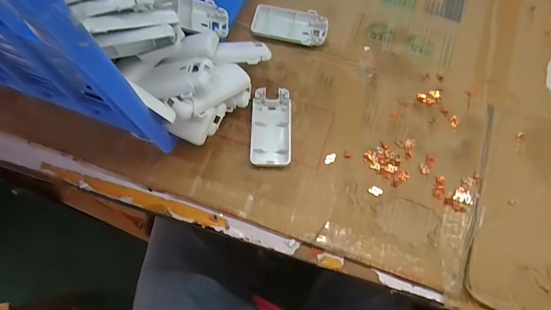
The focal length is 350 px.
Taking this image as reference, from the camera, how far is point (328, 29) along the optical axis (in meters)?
0.46

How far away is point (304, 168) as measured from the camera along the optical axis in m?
0.40

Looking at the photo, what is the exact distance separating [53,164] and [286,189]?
0.872 ft

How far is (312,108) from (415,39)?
171 millimetres

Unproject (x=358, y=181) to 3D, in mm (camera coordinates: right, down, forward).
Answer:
(95, 30, 396)

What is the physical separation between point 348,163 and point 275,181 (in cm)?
8.7

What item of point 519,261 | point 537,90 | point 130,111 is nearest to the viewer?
point 130,111

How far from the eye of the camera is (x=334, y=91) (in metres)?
0.43

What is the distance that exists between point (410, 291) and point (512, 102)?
10.47 inches

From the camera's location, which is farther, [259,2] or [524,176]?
[259,2]

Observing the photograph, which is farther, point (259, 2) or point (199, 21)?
point (259, 2)

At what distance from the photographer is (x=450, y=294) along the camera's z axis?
0.36 meters

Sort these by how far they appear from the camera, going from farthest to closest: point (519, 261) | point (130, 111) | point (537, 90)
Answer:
point (537, 90) → point (519, 261) → point (130, 111)

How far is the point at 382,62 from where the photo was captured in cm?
44.3

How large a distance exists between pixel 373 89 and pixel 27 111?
41.1 cm

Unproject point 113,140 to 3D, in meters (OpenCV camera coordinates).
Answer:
(-0.190, -0.018, 0.407)

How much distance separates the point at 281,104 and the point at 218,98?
0.09 metres

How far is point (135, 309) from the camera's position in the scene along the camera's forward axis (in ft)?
1.63

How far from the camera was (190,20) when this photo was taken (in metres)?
0.41

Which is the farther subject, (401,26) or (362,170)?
(401,26)

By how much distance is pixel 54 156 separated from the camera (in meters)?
0.40

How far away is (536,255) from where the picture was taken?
37.0 cm

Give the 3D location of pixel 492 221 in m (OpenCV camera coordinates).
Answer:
(0.238, 0.073, 0.380)
